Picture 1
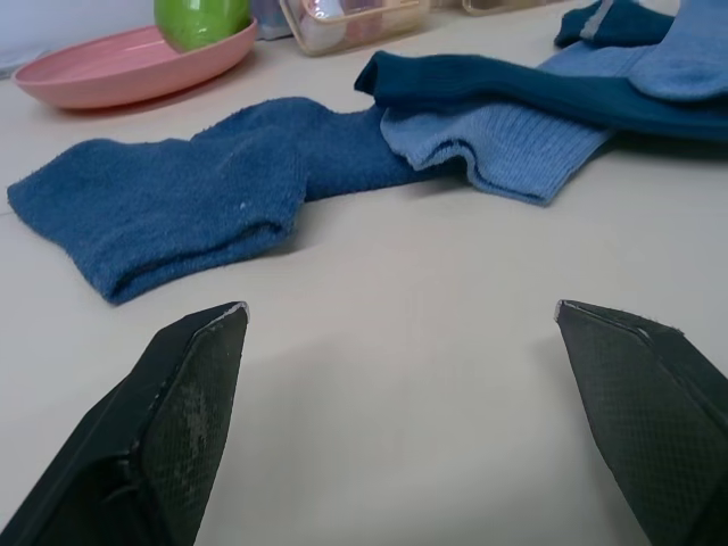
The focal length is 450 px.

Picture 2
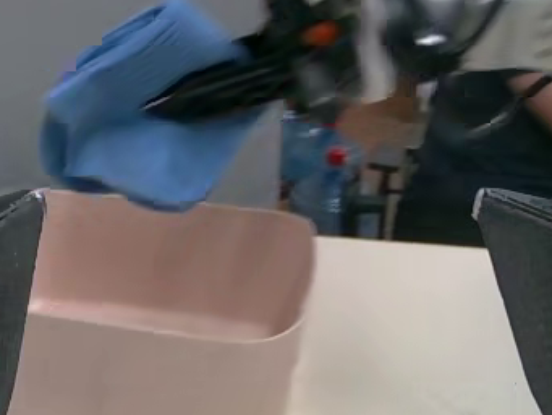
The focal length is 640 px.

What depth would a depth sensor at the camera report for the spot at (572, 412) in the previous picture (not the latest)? It's roughly 9.9 cm from the lens.
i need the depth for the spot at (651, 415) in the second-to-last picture That's 6.8 cm.
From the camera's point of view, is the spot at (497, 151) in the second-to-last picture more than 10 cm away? yes
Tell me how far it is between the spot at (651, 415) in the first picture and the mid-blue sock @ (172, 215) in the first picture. I get 16.4 cm.
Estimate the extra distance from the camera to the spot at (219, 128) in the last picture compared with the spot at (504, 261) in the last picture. About 22.9 cm.
